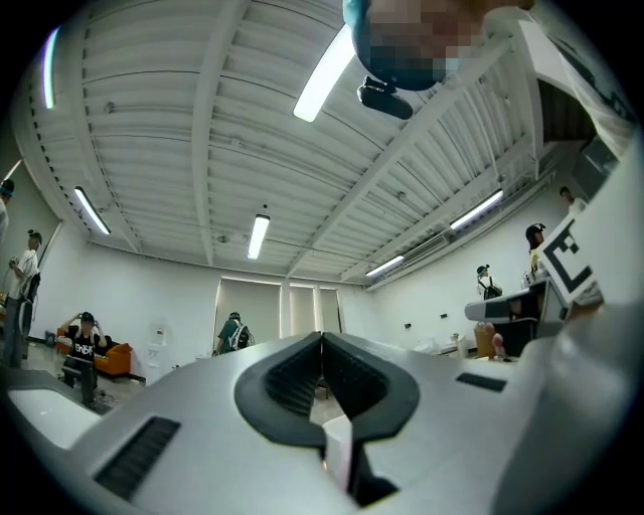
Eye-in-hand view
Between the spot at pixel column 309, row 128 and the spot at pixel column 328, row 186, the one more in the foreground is the spot at pixel column 309, row 128.
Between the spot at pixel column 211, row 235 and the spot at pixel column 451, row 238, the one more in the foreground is the spot at pixel column 211, row 235.
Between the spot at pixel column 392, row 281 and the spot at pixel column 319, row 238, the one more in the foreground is the spot at pixel column 319, row 238.
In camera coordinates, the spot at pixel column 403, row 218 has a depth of 2.72 meters.
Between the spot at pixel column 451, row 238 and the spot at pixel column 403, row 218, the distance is 2.18 meters.
